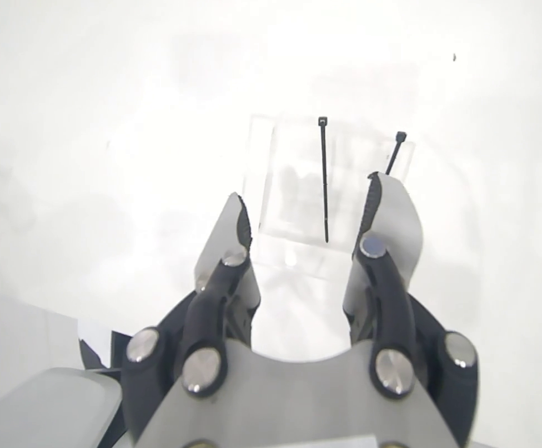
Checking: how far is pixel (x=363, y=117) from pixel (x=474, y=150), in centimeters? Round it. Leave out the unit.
8
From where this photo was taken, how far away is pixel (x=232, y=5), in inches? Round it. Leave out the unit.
6
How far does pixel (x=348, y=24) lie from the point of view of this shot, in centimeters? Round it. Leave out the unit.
14
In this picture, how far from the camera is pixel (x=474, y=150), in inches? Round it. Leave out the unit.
5
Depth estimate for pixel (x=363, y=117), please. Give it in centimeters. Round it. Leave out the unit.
15
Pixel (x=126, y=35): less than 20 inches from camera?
yes
